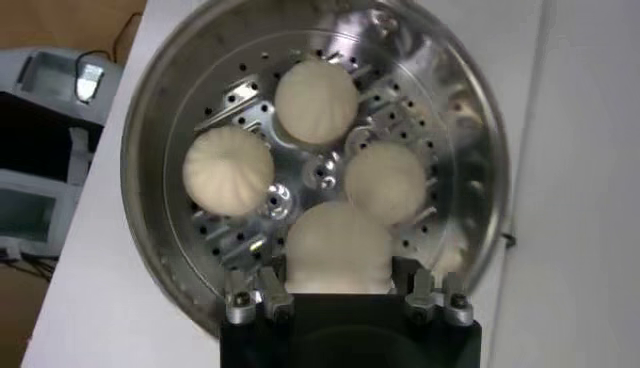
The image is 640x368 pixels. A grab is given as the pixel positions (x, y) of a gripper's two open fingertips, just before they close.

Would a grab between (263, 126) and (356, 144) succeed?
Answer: No

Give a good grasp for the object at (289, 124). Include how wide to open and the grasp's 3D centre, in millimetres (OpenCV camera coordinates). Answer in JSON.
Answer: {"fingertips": [[269, 92], [360, 120]], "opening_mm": 90, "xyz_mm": [-8, -74, 309]}

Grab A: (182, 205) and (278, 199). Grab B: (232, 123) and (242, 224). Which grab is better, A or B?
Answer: B

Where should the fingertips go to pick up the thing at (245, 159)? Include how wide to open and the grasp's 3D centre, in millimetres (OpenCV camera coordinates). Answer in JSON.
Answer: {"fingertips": [[226, 124], [232, 223]], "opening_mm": 87, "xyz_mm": [-82, -10, 286]}

